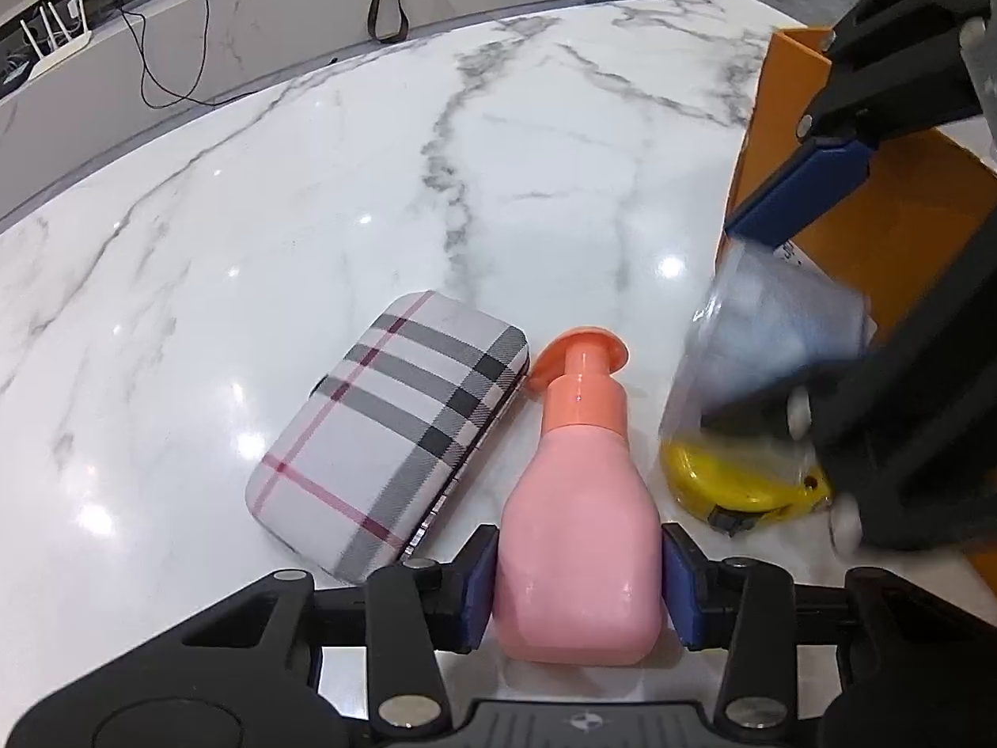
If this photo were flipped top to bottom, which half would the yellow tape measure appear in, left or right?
right

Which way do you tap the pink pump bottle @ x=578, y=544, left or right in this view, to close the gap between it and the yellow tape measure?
right

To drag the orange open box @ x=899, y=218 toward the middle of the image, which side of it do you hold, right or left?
left

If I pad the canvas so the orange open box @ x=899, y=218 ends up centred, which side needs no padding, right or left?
left

